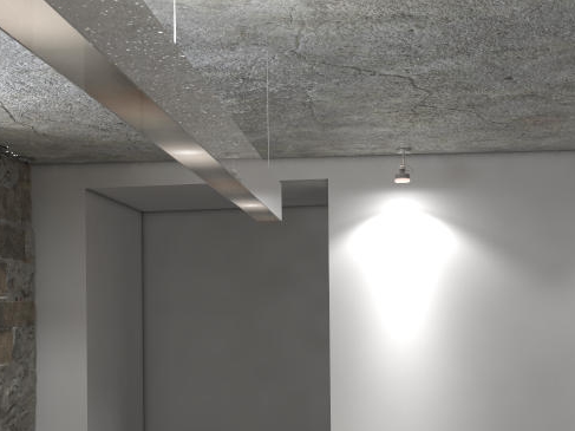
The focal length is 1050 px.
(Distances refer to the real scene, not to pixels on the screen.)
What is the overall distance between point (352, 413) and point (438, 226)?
1063 millimetres

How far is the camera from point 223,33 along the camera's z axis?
9.98 feet

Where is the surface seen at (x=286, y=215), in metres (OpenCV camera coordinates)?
(-0.01, 0.00, 6.85)

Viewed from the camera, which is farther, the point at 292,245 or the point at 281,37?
the point at 292,245

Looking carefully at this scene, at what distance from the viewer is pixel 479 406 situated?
5.31 m

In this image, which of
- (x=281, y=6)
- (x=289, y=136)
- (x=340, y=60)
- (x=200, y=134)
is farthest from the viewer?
(x=289, y=136)

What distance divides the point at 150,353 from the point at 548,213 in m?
2.83

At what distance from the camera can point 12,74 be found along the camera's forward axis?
3.51 metres

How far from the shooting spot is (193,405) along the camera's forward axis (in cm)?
679

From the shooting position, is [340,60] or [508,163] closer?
[340,60]

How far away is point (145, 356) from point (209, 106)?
5.22 metres

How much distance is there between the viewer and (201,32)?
3024 mm

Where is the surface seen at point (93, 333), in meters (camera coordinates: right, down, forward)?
(-1.06, 0.64, 5.66)

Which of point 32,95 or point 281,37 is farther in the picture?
point 32,95

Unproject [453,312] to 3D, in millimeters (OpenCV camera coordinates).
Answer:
(852, 497, 5363)

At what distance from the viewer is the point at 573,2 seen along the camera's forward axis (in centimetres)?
280

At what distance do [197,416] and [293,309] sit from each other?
941mm

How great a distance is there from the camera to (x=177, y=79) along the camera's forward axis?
1.51 meters

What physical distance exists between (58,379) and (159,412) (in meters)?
1.42

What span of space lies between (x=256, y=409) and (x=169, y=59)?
550 cm

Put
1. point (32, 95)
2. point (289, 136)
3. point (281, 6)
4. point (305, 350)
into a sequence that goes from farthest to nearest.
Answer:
point (305, 350)
point (289, 136)
point (32, 95)
point (281, 6)

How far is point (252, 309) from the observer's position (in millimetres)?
6816

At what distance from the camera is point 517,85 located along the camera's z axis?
12.5 feet
